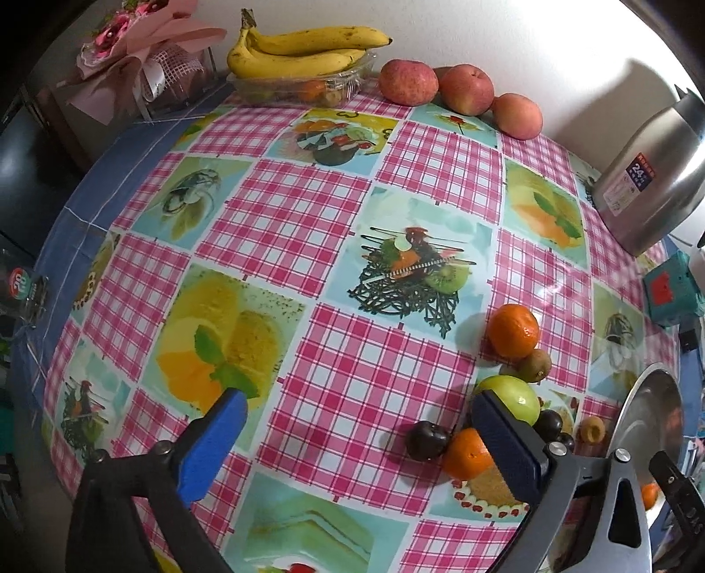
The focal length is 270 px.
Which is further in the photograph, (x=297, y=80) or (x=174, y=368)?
(x=297, y=80)

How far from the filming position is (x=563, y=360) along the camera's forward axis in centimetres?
18.0

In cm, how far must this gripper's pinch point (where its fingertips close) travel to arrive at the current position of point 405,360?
6.1

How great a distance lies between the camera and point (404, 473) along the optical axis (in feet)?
0.515

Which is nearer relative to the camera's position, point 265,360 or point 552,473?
point 552,473

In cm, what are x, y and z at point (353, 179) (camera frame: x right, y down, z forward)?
(-0.3, -12.1, 23.0)

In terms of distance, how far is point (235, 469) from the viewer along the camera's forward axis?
15.3 centimetres

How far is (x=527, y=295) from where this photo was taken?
0.197 m

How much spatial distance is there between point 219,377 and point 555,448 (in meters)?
0.200

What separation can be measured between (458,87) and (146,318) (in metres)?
0.436

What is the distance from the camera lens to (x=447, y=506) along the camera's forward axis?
0.148 metres

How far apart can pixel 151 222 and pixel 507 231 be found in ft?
1.191

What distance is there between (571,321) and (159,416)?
1.189 feet

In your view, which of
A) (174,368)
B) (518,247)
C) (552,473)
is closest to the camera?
(552,473)

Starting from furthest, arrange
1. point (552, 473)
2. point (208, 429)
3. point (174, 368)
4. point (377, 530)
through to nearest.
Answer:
point (174, 368)
point (377, 530)
point (208, 429)
point (552, 473)

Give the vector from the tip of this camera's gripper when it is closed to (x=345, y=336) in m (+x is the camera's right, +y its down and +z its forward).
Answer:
(-0.008, -0.017, 0.056)

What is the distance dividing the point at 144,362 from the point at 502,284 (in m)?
0.308

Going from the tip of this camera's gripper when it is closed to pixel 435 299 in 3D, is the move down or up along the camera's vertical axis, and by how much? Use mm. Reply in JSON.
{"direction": "up", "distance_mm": 43}

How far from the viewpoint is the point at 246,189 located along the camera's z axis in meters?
0.228

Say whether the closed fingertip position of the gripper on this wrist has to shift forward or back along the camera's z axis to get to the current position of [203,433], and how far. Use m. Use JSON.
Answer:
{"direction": "back", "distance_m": 0.059}

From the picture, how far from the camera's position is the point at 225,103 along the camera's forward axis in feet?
0.965

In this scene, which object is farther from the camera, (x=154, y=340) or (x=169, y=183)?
(x=169, y=183)

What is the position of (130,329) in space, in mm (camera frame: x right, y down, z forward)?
(-207, 17, 183)

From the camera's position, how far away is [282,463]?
0.157 metres

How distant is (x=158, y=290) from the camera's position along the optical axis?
0.640ft

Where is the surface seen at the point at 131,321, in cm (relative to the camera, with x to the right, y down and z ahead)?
(-20.9, 1.0, 18.5)

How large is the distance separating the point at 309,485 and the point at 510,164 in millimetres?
369
